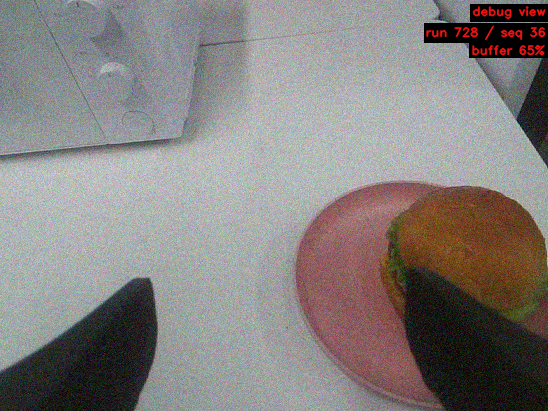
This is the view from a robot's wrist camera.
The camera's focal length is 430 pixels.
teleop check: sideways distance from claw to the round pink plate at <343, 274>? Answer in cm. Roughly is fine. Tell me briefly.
7 cm to the right, roughly.

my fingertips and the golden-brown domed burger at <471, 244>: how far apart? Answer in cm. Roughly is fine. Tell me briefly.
Around 22 cm, I'd say.

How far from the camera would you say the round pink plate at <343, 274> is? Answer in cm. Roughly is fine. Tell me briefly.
About 40 cm.

